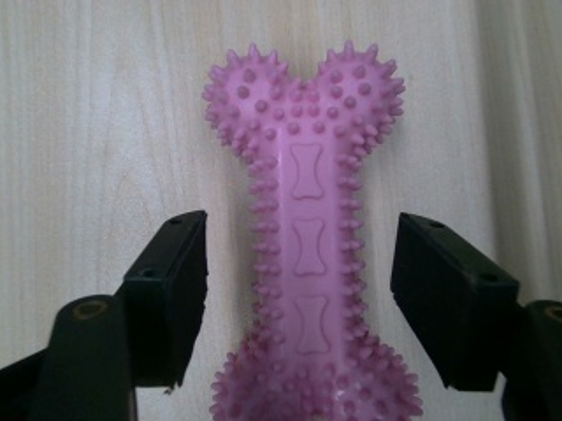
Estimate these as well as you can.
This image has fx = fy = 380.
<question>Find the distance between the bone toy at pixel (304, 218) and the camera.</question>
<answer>About 10.6 cm from the camera.</answer>
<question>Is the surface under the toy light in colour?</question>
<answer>Yes, it is light.</answer>
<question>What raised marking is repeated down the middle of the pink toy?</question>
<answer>Small bone-shaped outlines</answer>
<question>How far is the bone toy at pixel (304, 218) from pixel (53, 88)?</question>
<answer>Approximately 10.3 cm.</answer>
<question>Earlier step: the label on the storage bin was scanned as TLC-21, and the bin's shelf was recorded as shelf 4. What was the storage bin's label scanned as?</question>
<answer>The storage bin's label was scanned as TLC-21.</answer>
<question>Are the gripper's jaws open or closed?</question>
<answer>Open</answer>
